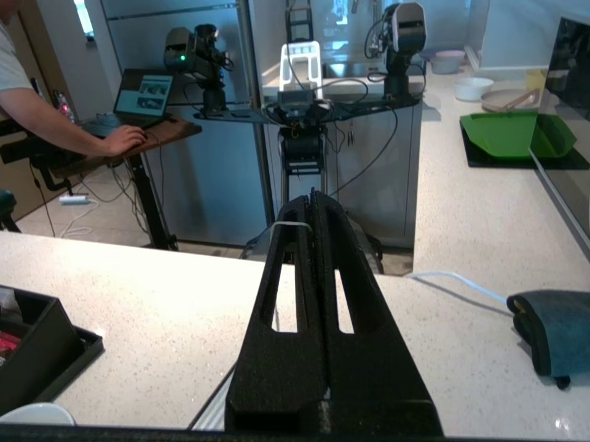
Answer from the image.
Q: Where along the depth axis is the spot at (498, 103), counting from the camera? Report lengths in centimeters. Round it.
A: 113
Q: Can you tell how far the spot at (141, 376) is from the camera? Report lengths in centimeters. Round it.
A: 46
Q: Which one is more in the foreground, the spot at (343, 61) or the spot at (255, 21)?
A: spot at (255, 21)
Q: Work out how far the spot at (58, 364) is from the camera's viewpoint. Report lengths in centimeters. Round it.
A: 45
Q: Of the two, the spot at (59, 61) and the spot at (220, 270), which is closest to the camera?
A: spot at (220, 270)
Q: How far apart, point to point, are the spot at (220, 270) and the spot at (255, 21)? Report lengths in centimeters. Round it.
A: 123
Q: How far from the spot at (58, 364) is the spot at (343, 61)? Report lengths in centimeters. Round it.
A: 175
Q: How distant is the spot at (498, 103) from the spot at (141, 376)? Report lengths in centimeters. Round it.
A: 112
